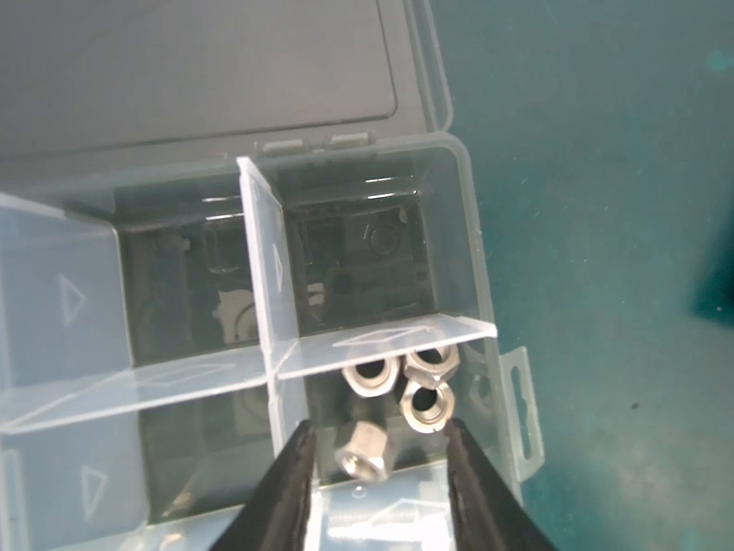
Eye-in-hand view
Counting only the direction the gripper points, the silver nut located at <365, 450> is ahead of the jaw tips by 1.0 inches.
In the plane normal to the approach direction, the tool must move to align with the silver nut located at <365, 450> by 0.2 inches to the left and 1.6 inches down.
